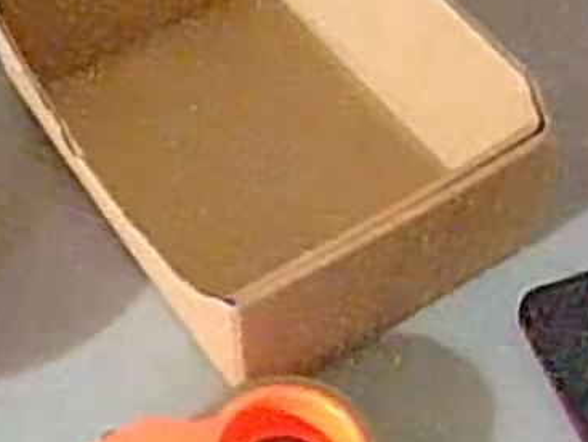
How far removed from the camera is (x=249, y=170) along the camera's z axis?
2.697 feet

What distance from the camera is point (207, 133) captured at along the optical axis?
815 millimetres

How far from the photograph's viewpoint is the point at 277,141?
823 millimetres

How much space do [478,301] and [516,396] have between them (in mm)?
60

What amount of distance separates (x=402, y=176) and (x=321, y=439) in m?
0.253

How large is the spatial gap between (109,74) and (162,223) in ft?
0.353

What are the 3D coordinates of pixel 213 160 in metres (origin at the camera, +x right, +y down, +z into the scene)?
(-0.056, -0.042, 0.817)

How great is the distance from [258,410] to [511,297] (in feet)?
0.568

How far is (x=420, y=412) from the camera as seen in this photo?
0.662 metres

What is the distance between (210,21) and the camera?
809mm

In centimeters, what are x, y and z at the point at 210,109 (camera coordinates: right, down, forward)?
(-5.8, -7.7, 81.4)

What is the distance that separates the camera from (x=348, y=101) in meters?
0.820

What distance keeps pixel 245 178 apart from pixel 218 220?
0.035m

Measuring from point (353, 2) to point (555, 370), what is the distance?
11.69 inches

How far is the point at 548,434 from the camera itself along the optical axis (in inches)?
25.86

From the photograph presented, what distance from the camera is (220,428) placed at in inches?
24.14

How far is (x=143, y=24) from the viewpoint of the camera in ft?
2.607

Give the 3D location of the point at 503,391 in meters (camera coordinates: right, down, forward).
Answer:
(0.116, 0.095, 0.671)
